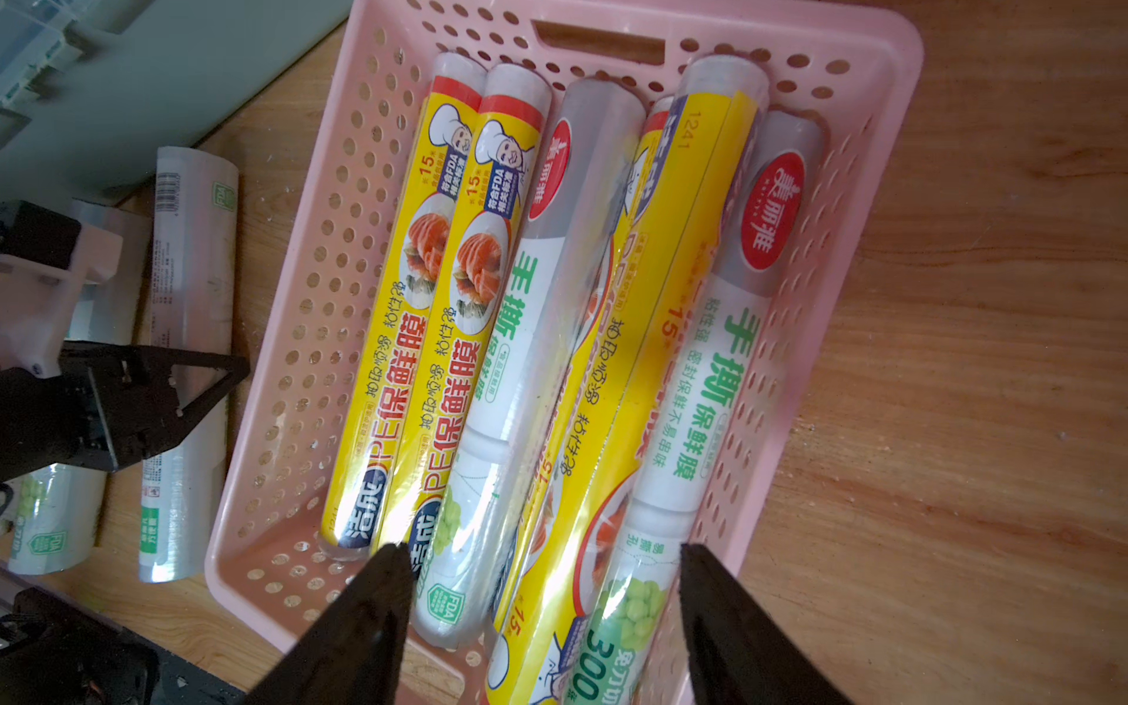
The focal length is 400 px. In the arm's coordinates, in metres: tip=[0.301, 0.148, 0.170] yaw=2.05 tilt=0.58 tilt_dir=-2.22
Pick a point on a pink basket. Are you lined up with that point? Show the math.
Pink basket: pixel (840, 57)
Spot straight below the gripper: (605, 479)
Gap right in the image ≈ 0.093 m
Gap up in the image ≈ 0.160 m
Image right, in the arm's axes = (cos(yaw), sin(yaw)) = (cos(2.05), sin(2.05)) = (-0.461, 0.887)
Image up, in the arm's axes = (-sin(yaw), cos(yaw)) = (-0.887, -0.461)
Move = gap right * image right + gap up * image up = 0.093 * (-0.461, 0.887) + 0.160 * (-0.887, -0.461) = (-0.185, 0.009) m
New position = tip + move = (0.301, 0.148) + (-0.185, 0.009) = (0.116, 0.157) m
Distance to move = sqrt((-0.185)^2 + 0.009^2) = 0.185 m
Lined up (within 0.02 m)? 0.185 >= 0.02, so no
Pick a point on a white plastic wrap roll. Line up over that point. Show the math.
White plastic wrap roll: pixel (197, 180)
Spot straight below the gripper: (605, 479)
Gap right in the image ≈ -0.326 m
Gap up in the image ≈ 0.181 m
Image right, in the arm's axes = (cos(yaw), sin(yaw)) = (cos(2.05), sin(2.05)) = (-0.461, 0.887)
Image up, in the arm's axes = (-sin(yaw), cos(yaw)) = (-0.887, -0.461)
Move = gap right * image right + gap up * image up = -0.326 * (-0.461, 0.887) + 0.181 * (-0.887, -0.461) = (-0.010, -0.373) m
New position = tip + move = (0.301, 0.148) + (-0.010, -0.373) = (0.291, -0.225) m
Distance to move = sqrt((-0.010)^2 + (-0.373)^2) = 0.373 m
Lined up to begin with (within 0.02 m)? 0.373 >= 0.02, so no
